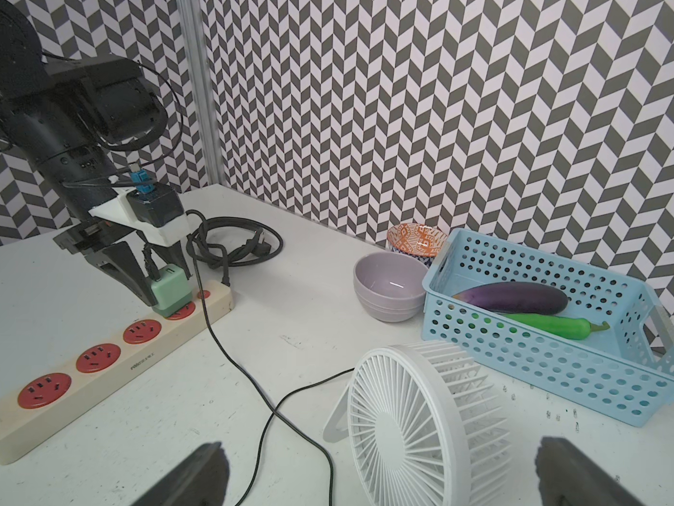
What's nearer the camera in this picture, the surface at (375, 120) or the surface at (53, 398)? Format: JSON -> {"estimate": "surface at (53, 398)"}
quick q: the surface at (587, 18) under 0.6 metres from the cam? Format: JSON -> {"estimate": true}
I want to know how far the surface at (153, 228) is from the camera. (in meters) Format: JSON -> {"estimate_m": 0.317}
Depth comparison between the surface at (521, 256) and the surface at (15, 67): which is farther? Format: JSON -> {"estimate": "surface at (521, 256)"}
Depth estimate for the surface at (613, 75), please. (in meters) Format: JSON -> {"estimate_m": 0.381}
